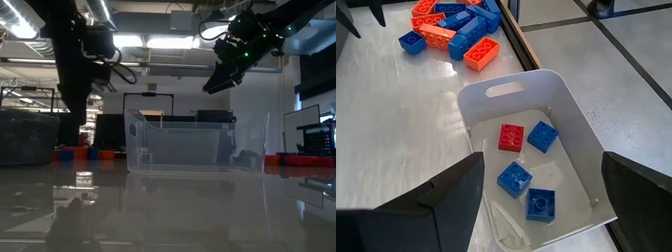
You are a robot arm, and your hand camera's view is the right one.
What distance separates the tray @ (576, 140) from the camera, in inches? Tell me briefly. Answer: The z-distance from the camera to the tray @ (576, 140) is 11.1 in.
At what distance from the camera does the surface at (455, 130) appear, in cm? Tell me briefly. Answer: The depth of the surface at (455, 130) is 34.1 cm.
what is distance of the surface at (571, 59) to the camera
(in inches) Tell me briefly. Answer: From the lens, the surface at (571, 59) is about 63.9 in away.
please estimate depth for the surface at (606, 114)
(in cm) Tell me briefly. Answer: The distance between the lens and the surface at (606, 114) is 136.7 cm.
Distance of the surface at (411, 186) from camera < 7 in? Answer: nope
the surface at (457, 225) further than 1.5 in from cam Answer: yep
